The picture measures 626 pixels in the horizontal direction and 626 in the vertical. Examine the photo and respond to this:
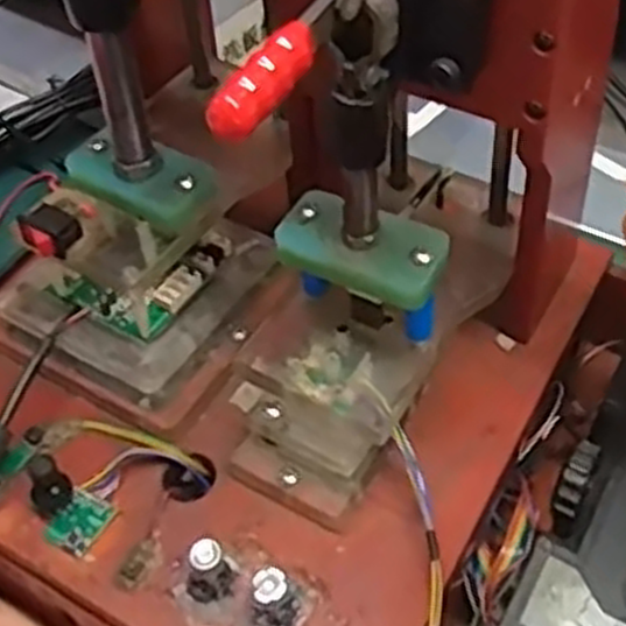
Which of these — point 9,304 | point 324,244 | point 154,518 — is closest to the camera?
point 324,244

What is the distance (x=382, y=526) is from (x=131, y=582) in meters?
0.092

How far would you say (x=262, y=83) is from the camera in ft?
0.773

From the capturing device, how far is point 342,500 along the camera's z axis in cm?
36.8

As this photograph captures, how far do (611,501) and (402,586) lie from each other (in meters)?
0.091

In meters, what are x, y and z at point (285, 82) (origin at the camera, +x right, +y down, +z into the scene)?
(-0.007, -0.061, 0.241)

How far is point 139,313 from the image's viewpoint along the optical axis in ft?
1.300

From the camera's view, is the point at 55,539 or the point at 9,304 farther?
the point at 9,304

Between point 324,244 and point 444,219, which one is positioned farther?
point 444,219

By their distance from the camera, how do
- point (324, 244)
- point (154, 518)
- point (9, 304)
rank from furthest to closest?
1. point (9, 304)
2. point (154, 518)
3. point (324, 244)

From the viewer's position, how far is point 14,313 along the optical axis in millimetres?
423

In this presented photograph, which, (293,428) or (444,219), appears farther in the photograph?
(444,219)

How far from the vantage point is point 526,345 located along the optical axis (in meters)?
0.413

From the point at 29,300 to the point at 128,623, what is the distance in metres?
0.145

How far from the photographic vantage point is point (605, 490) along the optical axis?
15.09 inches

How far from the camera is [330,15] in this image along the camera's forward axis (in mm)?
253

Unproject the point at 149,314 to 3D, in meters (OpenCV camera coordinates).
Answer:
(-0.067, -0.001, 0.403)

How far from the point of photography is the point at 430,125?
23.39 inches

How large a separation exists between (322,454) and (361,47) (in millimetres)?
162

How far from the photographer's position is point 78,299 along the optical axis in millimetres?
420

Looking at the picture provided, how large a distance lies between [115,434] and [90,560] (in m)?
0.049

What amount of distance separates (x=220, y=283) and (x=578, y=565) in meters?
0.185

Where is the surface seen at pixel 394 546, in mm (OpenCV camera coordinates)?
(31, 84, 364)
